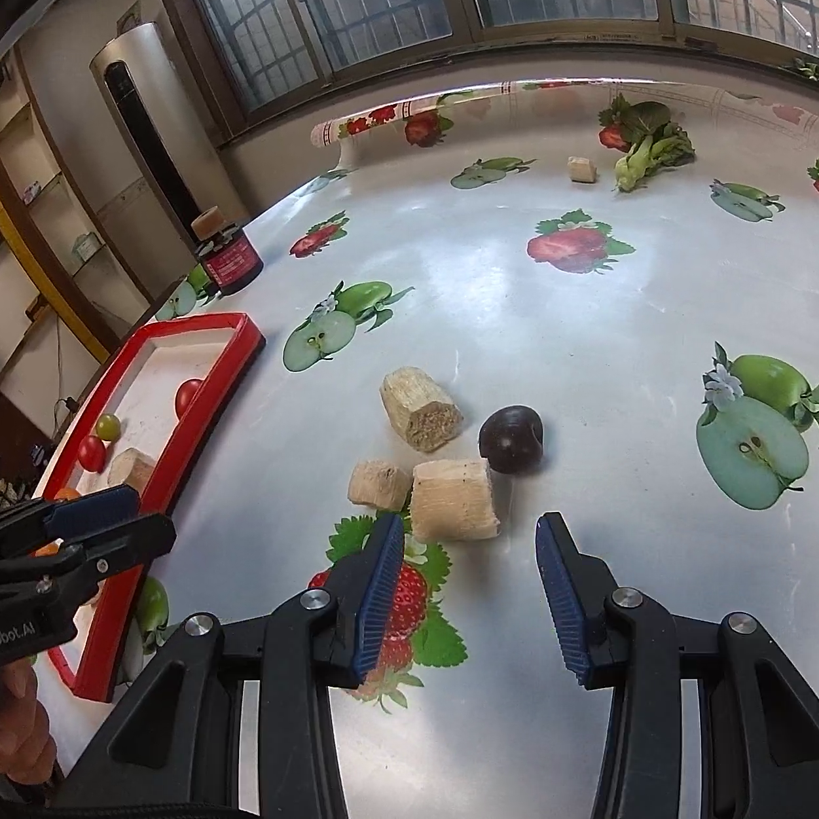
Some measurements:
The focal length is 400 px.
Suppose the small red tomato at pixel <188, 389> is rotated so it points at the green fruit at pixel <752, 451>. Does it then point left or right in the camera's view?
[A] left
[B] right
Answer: [B]
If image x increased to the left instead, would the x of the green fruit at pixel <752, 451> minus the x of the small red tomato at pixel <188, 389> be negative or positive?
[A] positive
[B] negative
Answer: [B]
